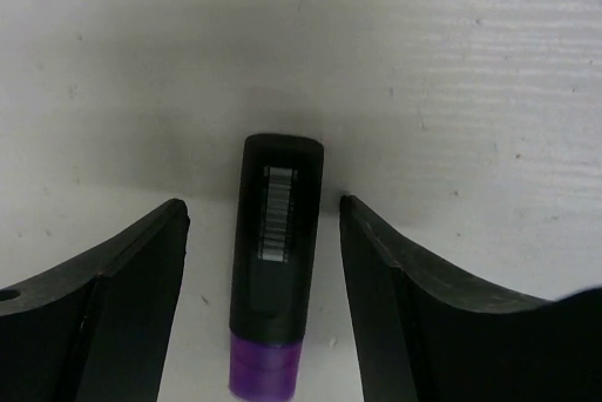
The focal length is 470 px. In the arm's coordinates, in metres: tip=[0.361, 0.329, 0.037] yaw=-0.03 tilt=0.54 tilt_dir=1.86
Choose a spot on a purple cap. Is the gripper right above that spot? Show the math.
Purple cap: at (262, 369)
Where the gripper would land: (263, 206)
Gap right in the image ≈ 0.002 m
Gap up in the image ≈ -0.055 m
Image right, in the arm's axes = (cos(yaw), sin(yaw)) = (cos(-0.03), sin(-0.03)) = (1.000, -0.030)
Image up, in the arm's axes = (-sin(yaw), cos(yaw)) = (0.030, 1.000)
Move = gap right × image right + gap up × image up = 0.002 × (1.000, -0.030) + (-0.055) × (0.030, 1.000) = (0.000, -0.055) m
New position = tip + move = (0.361, 0.329) + (0.000, -0.055) = (0.361, 0.274) m
Distance to move = √(0.000² + (-0.055)²) = 0.055 m
Lined up (within 0.02 m)? 0.055 ≥ 0.02, so no
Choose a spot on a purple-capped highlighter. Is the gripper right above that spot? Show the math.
Purple-capped highlighter: at (281, 175)
Where the gripper would land: (263, 206)
Gap right in the image ≈ 0.008 m
Gap up in the image ≈ 0.014 m
Image right, in the arm's axes = (cos(yaw), sin(yaw)) = (cos(-0.03), sin(-0.03)) = (1.000, -0.030)
Image up, in the arm's axes = (-sin(yaw), cos(yaw)) = (0.030, 1.000)
Move = gap right × image right + gap up × image up = 0.008 × (1.000, -0.030) + 0.014 × (0.030, 1.000) = (0.008, 0.014) m
New position = tip + move = (0.361, 0.329) + (0.008, 0.014) = (0.369, 0.343) m
Distance to move = √(0.008² + 0.014²) = 0.016 m
Lined up (within 0.02 m)? 0.016 < 0.02, so yes
